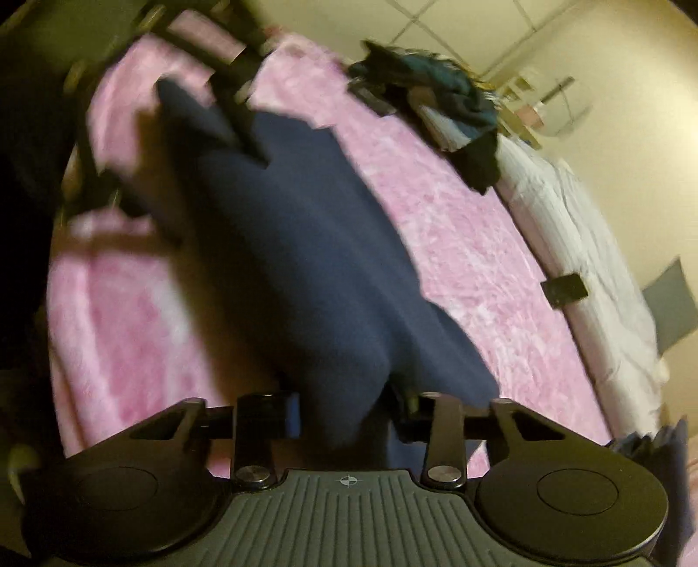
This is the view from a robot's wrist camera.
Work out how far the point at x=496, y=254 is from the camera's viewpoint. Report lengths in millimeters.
546 mm

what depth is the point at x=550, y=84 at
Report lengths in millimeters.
1401 mm

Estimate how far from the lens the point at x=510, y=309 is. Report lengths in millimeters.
467 mm

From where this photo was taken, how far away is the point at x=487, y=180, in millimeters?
648 mm

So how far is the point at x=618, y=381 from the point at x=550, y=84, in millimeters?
1815 mm

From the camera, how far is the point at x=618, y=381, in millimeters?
592 mm

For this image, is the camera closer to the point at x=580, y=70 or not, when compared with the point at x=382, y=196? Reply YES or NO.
NO

